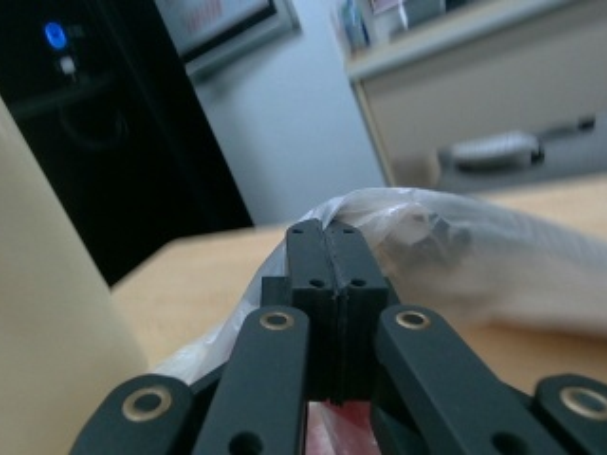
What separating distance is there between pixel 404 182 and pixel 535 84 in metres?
0.602

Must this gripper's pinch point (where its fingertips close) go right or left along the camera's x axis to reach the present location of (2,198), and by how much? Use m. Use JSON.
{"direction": "left", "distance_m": 0.172}

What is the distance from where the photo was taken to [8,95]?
1.288 meters

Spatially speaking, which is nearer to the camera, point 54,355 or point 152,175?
point 54,355

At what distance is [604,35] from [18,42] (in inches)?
69.78

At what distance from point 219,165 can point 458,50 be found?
3.130 feet

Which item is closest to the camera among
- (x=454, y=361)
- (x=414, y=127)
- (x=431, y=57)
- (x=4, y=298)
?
(x=454, y=361)

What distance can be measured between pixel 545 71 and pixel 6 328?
1442 mm

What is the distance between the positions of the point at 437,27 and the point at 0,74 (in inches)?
56.50

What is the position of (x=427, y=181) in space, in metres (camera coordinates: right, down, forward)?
(0.581, -0.219, 1.966)

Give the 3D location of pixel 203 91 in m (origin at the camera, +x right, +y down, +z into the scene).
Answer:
(-0.448, -0.610, 1.828)

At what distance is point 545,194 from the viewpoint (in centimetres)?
43.5

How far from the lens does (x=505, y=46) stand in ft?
4.113

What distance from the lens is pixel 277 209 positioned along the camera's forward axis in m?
1.983

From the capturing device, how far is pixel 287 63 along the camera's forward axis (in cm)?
158.4

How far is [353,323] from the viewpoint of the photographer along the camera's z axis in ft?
0.264

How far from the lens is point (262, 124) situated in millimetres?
1775

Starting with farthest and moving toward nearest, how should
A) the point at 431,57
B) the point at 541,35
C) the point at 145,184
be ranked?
1. the point at 145,184
2. the point at 431,57
3. the point at 541,35

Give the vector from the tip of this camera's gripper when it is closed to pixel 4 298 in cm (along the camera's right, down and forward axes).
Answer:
(-17.2, 3.4, 11.0)

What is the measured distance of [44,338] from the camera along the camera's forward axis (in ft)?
0.781

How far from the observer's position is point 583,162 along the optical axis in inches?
65.87

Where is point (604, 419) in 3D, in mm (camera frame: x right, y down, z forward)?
(38, 24, 53)

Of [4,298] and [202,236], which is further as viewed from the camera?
[202,236]

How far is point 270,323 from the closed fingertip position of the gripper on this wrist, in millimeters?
45

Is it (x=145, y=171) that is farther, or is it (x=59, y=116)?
(x=145, y=171)

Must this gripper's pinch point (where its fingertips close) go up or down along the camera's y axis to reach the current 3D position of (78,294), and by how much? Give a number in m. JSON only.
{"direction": "down", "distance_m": 0.036}

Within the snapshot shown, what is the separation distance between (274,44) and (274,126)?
12.85 inches
